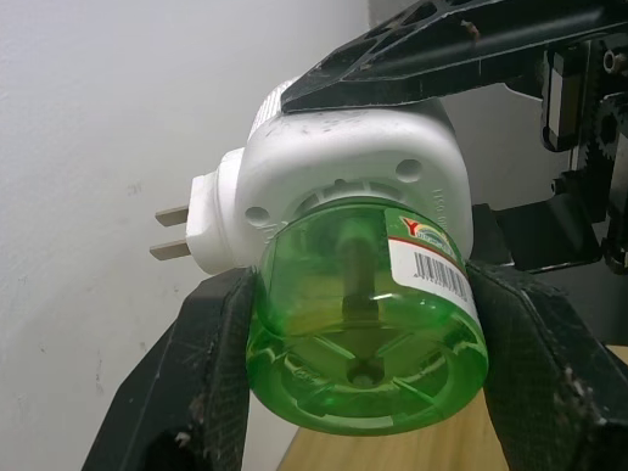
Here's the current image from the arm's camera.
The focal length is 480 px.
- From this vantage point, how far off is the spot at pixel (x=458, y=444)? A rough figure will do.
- 37 cm
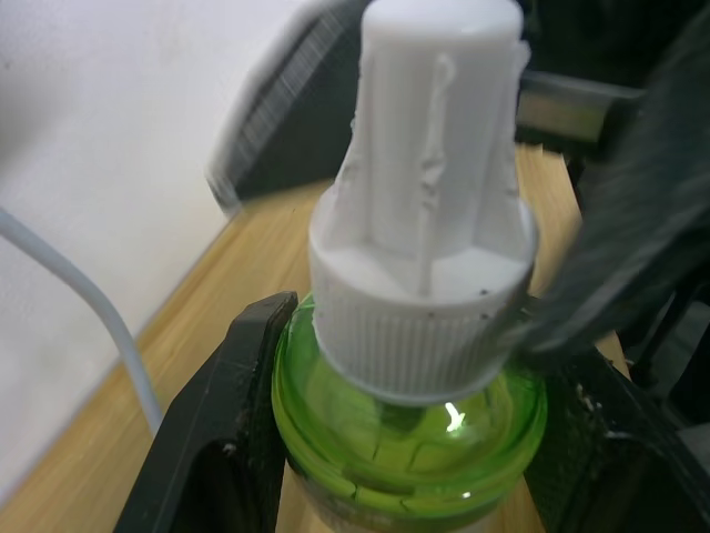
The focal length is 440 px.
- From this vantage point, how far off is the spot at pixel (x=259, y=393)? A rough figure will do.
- 6 cm
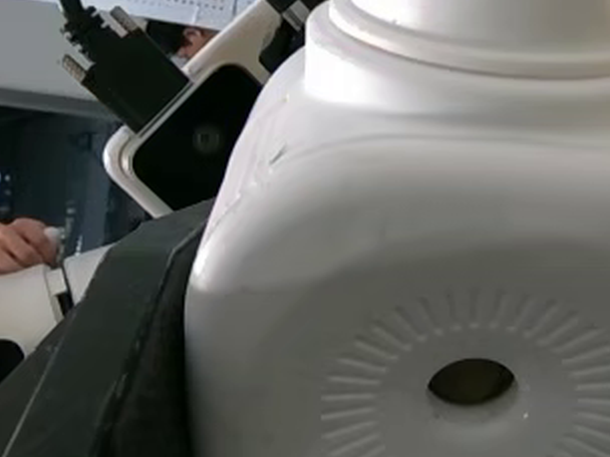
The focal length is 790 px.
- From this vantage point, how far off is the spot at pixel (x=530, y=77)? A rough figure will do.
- 7 cm
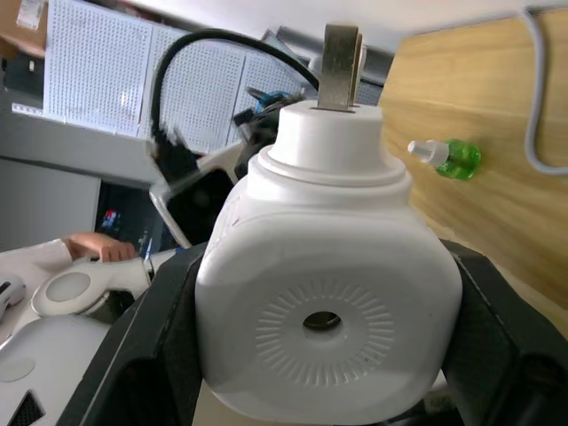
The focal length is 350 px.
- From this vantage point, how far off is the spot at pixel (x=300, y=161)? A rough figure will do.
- 7 cm
